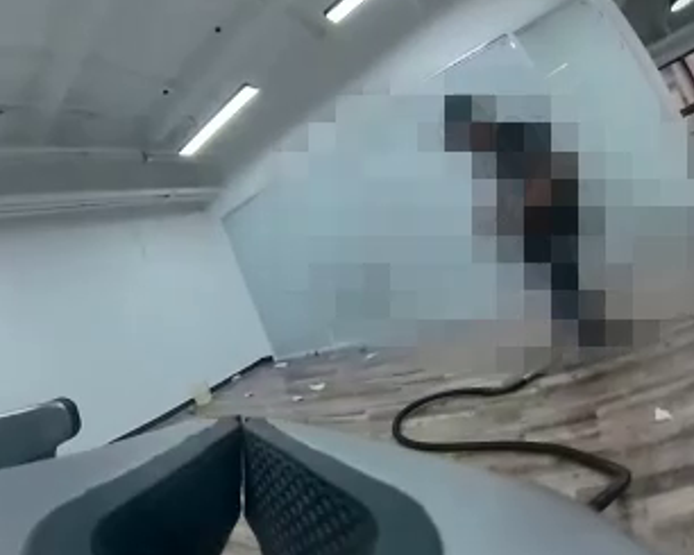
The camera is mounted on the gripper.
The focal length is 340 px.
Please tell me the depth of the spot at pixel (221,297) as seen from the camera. Roughly 484.0 cm
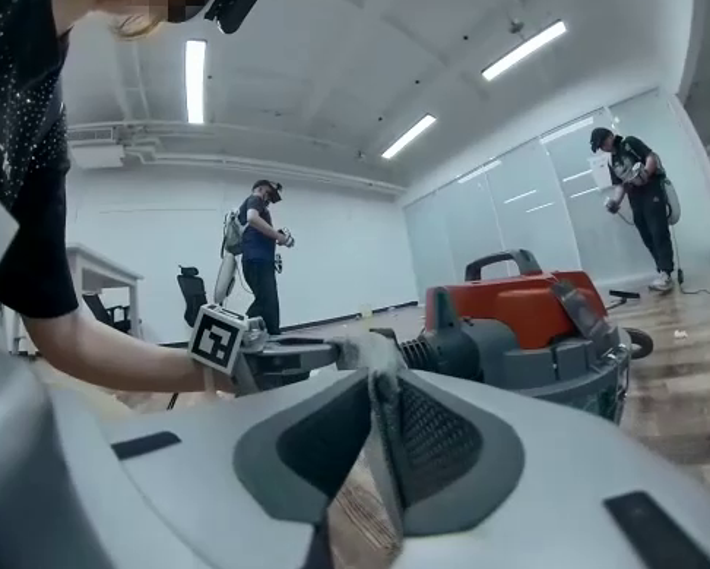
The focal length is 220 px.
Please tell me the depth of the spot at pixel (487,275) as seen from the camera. Roughly 353.5 cm
